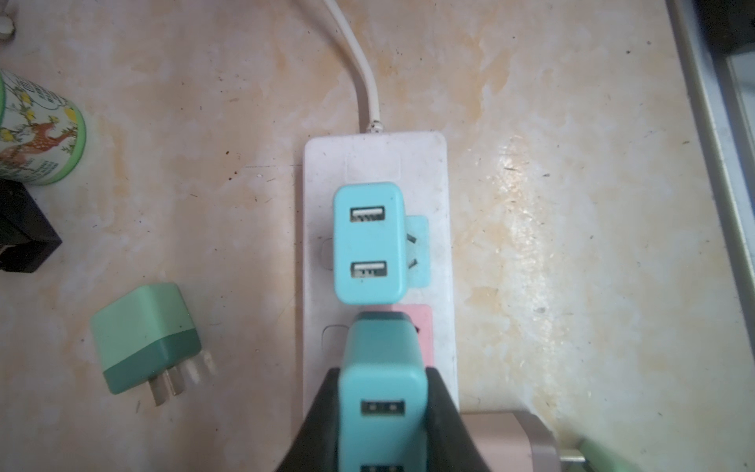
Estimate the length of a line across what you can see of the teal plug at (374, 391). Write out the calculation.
Physical size ≈ 2.5 cm
Edges: (338, 391), (427, 392)
Size in the image = √((427 - 338)² + (392 - 391)²) = 89 px
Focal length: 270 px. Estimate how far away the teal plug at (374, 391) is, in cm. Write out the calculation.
Distance from the camera = focal length × physical size / size in the image = 270 × 2.5 / 89 = 7.6 cm
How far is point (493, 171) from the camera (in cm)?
16.5
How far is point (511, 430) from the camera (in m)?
0.134
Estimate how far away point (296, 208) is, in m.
0.173
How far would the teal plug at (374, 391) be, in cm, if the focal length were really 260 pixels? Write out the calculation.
Distance from the camera = focal length × physical size / size in the image = 260 × 2.5 / 89 = 7.3 cm
